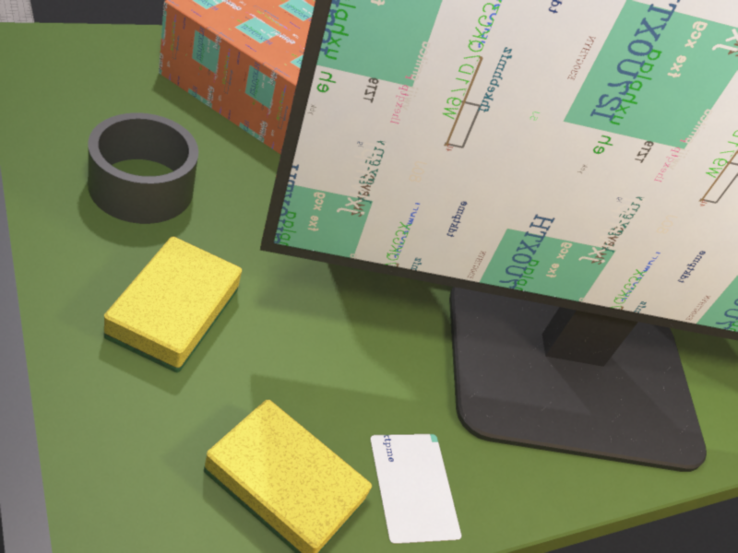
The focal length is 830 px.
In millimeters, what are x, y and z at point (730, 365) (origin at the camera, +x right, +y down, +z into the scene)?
(342, 84, 791)

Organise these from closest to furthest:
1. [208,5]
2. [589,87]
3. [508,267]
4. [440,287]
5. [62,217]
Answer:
1. [589,87]
2. [508,267]
3. [62,217]
4. [440,287]
5. [208,5]

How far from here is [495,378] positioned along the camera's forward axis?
69.5 centimetres

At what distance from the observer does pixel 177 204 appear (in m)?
0.729

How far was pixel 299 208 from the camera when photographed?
0.591 meters

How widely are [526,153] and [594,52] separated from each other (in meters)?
0.082

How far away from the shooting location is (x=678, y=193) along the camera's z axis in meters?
0.573

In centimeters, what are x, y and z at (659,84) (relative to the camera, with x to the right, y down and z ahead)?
(17.7, -11.7, 50.9)

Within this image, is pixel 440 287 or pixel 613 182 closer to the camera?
pixel 613 182

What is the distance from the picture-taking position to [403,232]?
606 mm

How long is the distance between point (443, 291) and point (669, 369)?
21.5 centimetres

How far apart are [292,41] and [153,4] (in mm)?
1981

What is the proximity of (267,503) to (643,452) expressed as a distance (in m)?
0.318

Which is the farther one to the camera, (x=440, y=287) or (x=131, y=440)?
(x=440, y=287)

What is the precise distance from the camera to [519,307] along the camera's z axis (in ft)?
2.487

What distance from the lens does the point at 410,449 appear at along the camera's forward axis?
63.9 centimetres

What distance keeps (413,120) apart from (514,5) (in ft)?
0.317

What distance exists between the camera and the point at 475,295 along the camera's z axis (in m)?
0.754

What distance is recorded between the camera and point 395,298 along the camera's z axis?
0.741 metres

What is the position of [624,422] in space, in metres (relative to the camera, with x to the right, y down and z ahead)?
(0.213, 0.122, 0.698)

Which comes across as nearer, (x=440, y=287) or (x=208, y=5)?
(x=440, y=287)

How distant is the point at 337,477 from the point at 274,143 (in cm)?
37.6

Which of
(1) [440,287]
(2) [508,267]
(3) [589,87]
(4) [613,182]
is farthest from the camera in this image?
(1) [440,287]
